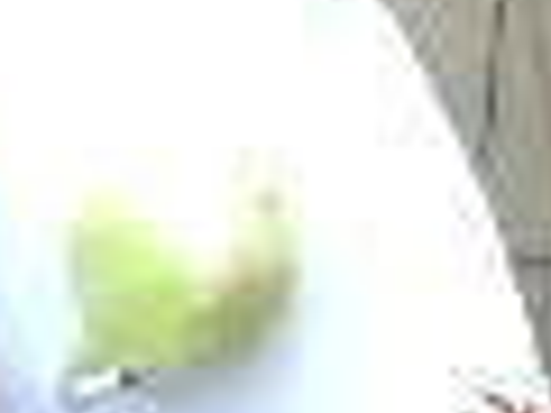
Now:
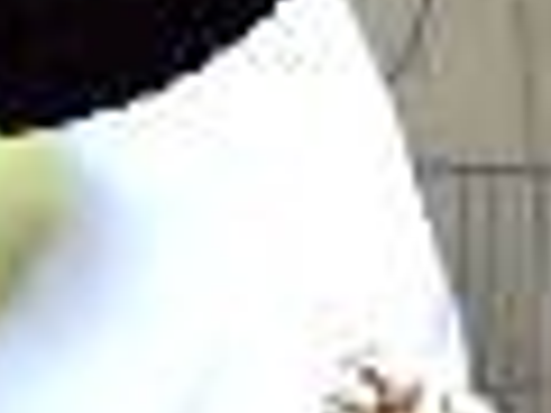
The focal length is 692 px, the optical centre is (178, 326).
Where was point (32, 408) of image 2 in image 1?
out of view
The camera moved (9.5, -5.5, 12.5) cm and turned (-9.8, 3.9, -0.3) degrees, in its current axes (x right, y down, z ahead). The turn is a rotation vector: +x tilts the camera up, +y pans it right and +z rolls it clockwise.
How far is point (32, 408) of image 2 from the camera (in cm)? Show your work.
In image 1: out of view, so can't triangulate
Estimated depth ~ 35.1 cm
